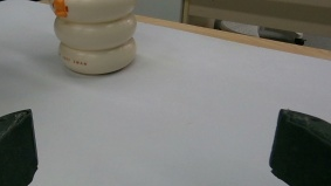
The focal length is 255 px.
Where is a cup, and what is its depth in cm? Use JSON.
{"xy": [95, 27], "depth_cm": 28.2}
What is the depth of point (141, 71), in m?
0.326
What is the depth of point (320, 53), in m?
0.400
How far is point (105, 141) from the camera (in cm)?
22.3
